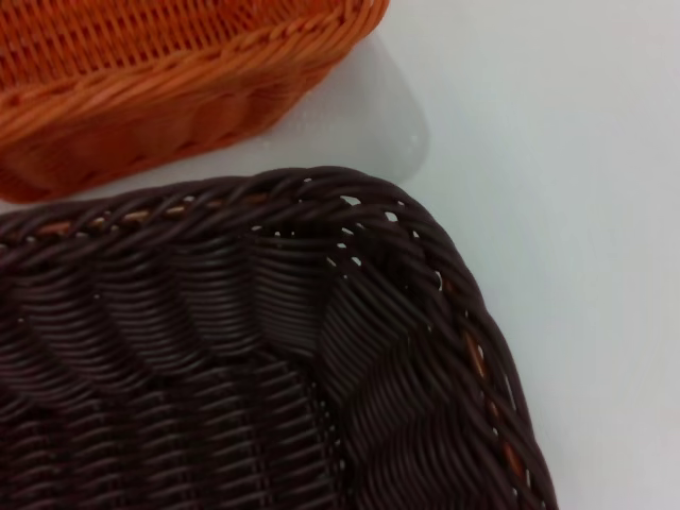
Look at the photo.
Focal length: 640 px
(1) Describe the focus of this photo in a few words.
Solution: Slightly soft and blurry.
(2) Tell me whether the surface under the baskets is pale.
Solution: Yes, the surface under the baskets is pale.
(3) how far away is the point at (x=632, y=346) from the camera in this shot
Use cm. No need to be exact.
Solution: ~27 centimetres
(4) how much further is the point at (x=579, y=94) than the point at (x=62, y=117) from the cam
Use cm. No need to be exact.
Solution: ~13 centimetres
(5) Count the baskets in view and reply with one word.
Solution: Two
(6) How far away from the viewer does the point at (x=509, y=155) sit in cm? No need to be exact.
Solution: ~30 centimetres
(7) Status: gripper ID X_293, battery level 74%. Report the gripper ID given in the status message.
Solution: The gripper ID is X_293.
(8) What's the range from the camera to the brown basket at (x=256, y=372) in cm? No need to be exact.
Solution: ~24 centimetres
